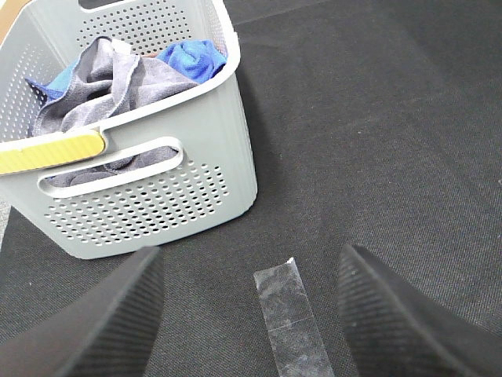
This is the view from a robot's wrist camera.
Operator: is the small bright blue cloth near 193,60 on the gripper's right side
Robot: no
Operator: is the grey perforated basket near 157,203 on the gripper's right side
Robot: no
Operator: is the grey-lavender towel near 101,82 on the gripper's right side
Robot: no
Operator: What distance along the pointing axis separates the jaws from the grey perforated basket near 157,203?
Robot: Roughly 24.9 cm ahead of the tips.
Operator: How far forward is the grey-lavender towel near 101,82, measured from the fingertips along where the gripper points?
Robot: 37.5 cm along the approach axis.
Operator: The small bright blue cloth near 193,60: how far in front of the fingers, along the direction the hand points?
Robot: Around 42.8 cm to go.
